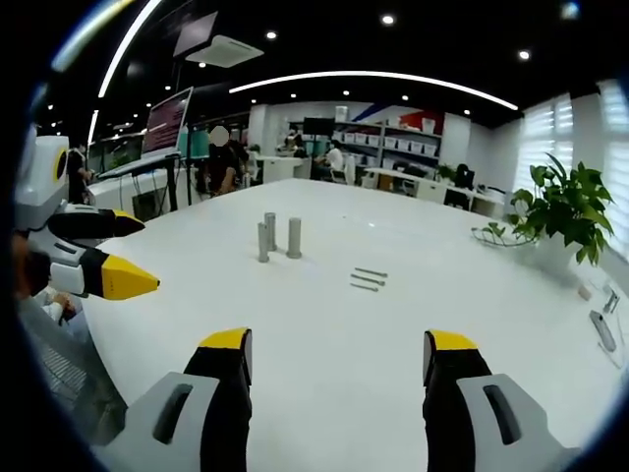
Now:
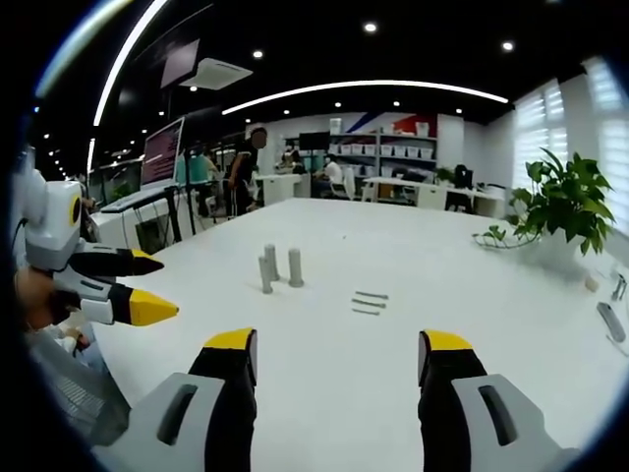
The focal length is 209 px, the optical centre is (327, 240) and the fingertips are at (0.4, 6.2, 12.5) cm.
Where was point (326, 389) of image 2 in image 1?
[323, 365]
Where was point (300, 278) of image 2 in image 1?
[298, 250]
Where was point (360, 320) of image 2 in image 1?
[359, 296]
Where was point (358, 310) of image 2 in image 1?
[356, 285]
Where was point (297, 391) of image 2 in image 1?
[292, 366]
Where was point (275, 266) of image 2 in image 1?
[273, 237]
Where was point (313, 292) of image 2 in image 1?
[311, 265]
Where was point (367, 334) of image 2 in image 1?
[365, 310]
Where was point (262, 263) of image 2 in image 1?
[262, 229]
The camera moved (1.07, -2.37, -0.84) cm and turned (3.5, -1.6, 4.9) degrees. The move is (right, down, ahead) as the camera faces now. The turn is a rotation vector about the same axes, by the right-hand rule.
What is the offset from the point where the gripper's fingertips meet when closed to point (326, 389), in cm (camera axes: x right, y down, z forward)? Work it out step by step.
In image 1: (323, 365)
Lens distortion: too large to triangulate
Estimated depth ~ 16.6 cm
Right of the camera ~ -0.1 cm
Down from the camera ~ 14.7 cm
From the fingertips = (right, down, depth) - fingertips = (-0.1, 14.7, 16.6) - (0.4, 6.2, 12.5) = (-0.5, 8.5, 4.1) cm
If I closed now, would that point be between the fingertips? no
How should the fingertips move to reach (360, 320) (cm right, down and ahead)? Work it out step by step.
In image 1: (359, 296)
Lens distortion: too large to triangulate
Estimated depth ~ 26.7 cm
Right of the camera ~ 4.5 cm
Down from the camera ~ 10.9 cm
From the fingertips = (right, down, depth) - fingertips = (4.5, 10.9, 26.7) - (0.4, 6.2, 12.5) = (4.1, 4.7, 14.2) cm
If I closed now, would that point be between the fingertips? no
